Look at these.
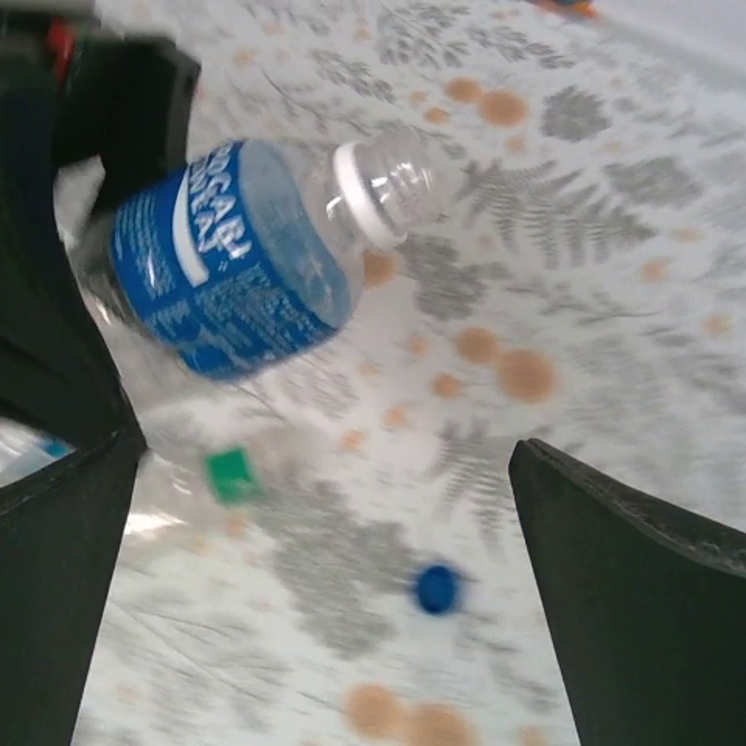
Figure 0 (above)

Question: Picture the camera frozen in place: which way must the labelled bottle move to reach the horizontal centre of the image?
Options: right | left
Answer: right

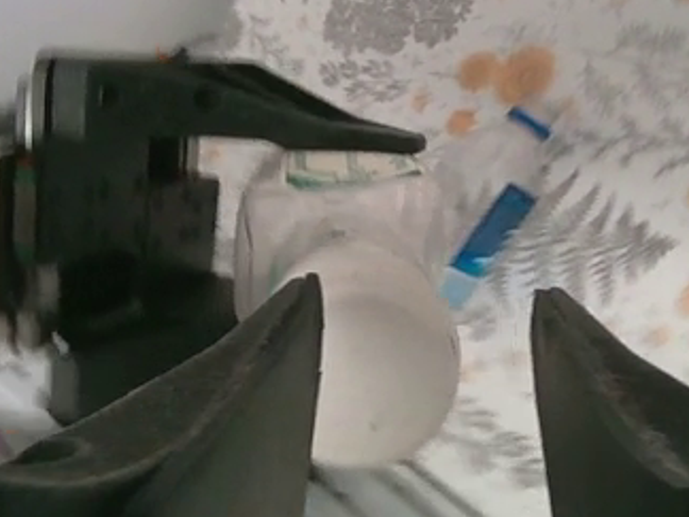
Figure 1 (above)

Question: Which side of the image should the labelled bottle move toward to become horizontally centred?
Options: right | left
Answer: left

